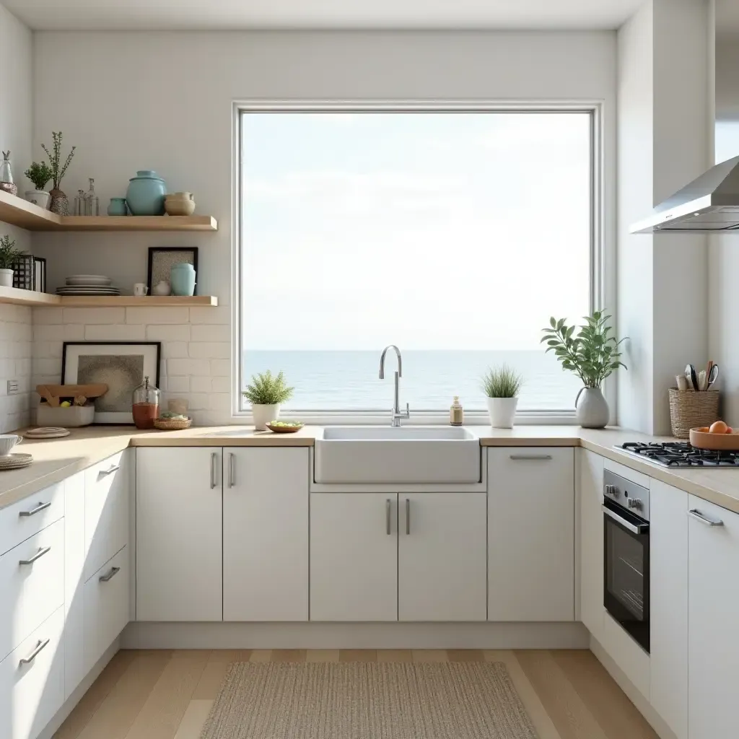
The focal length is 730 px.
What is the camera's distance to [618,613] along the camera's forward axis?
2.79 metres

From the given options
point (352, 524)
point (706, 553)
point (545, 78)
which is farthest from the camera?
point (545, 78)

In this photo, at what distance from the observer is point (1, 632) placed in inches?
79.7

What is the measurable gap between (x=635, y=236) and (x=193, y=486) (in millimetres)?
2395

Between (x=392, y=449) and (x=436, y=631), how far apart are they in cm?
87

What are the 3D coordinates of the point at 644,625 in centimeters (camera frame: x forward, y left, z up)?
(252, -94, -88)

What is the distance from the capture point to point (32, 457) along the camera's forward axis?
8.54 feet

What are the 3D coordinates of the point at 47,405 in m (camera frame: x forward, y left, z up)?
(3.62, 1.59, -0.18)

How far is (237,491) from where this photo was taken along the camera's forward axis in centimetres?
322

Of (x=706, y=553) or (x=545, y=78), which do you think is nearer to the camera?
(x=706, y=553)

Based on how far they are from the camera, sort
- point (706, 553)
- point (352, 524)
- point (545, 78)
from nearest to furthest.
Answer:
point (706, 553), point (352, 524), point (545, 78)

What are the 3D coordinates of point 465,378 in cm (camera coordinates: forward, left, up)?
(400, -53, -5)

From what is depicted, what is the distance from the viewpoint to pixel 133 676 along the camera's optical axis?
303cm

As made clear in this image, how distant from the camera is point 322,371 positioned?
157 inches

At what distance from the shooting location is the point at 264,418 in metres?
3.53

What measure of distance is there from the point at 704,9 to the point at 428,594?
2.95 metres

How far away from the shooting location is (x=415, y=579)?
323 cm

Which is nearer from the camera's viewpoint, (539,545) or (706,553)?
(706,553)

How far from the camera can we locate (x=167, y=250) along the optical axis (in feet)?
12.4

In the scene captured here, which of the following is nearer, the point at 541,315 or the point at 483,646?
the point at 483,646

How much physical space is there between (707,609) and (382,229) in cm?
259

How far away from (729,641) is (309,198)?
2.93 meters

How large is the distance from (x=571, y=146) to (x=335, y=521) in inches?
93.0
